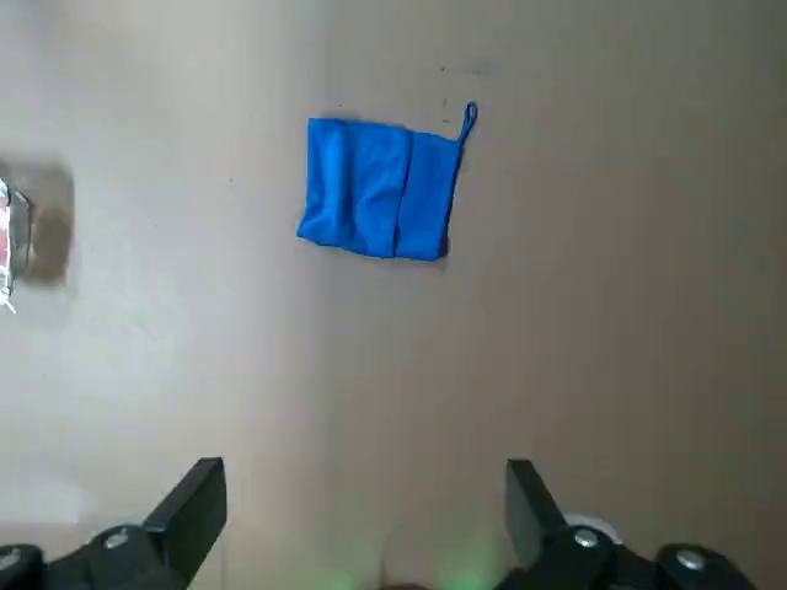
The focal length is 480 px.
end effector to the dishcloth axial (metres) ... 0.41
wrist image vertical delta from the gripper axis to the dishcloth (metres; use signs: + is down) ... -0.13
